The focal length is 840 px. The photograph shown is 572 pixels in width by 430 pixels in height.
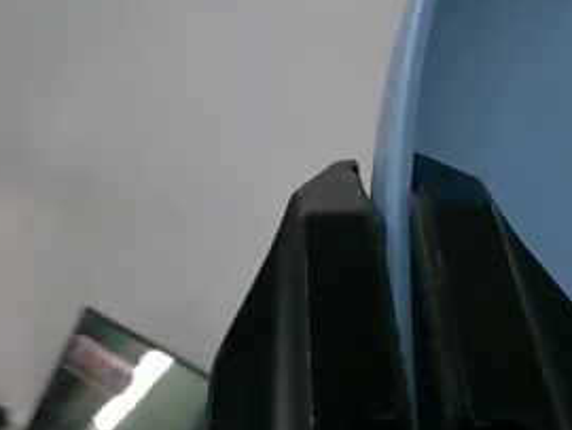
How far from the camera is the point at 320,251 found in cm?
7.5

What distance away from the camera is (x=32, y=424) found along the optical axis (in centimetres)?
111.9

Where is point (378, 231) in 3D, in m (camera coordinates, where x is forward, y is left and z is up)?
(0.078, -0.009, -0.002)

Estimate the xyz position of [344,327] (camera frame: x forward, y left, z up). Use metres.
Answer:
(0.069, -0.005, -0.009)

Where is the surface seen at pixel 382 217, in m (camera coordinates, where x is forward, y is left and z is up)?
(0.081, -0.009, 0.000)

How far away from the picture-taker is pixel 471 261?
75 millimetres

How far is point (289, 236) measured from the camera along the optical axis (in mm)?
78

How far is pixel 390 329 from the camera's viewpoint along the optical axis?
6.9 centimetres

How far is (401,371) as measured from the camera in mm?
67

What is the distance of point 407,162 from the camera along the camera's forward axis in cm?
8.3

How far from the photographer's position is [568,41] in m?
0.132

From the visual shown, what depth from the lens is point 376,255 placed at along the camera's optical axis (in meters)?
0.075
